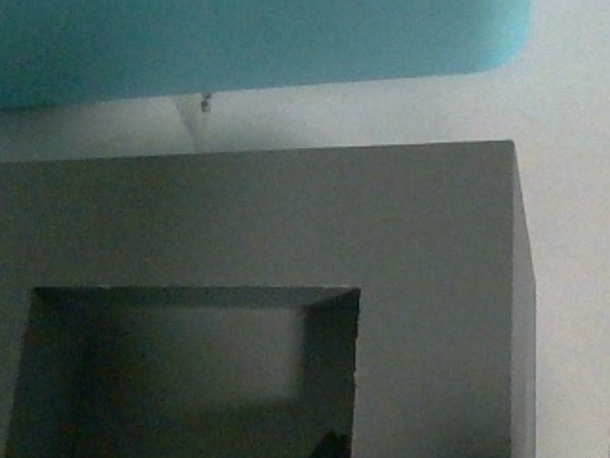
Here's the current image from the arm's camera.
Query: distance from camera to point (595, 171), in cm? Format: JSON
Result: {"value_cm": 17.7}
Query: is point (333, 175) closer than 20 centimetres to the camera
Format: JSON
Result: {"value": true}
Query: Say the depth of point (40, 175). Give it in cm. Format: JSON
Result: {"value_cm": 12.3}
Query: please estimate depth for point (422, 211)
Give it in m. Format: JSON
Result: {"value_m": 0.101}
